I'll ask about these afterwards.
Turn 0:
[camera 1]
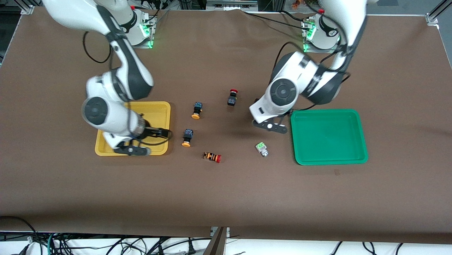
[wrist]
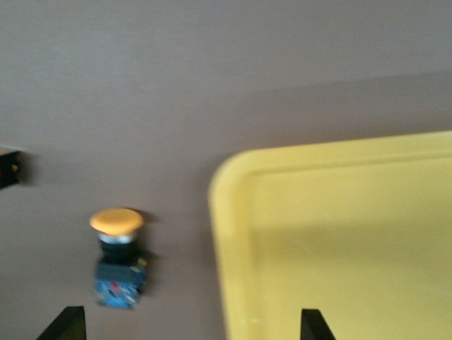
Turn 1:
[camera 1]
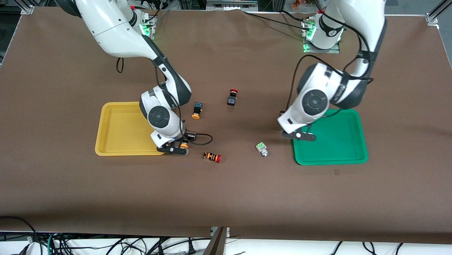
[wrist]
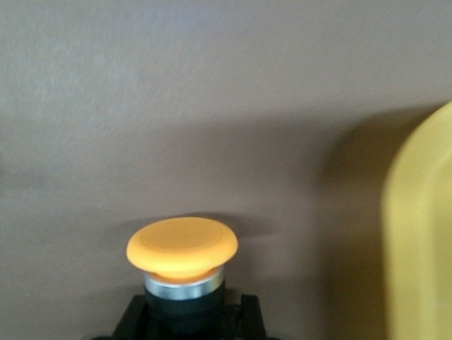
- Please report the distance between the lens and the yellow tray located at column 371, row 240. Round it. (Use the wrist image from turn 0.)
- 0.29m
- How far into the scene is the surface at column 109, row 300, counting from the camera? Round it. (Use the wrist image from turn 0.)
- 0.30m
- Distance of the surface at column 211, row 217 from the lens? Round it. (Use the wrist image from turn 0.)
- 0.30m
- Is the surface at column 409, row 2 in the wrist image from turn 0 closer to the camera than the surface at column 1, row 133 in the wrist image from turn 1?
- no
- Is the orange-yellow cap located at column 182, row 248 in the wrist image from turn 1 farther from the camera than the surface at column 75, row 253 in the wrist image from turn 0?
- no
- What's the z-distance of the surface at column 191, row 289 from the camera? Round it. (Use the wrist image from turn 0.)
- 0.31m
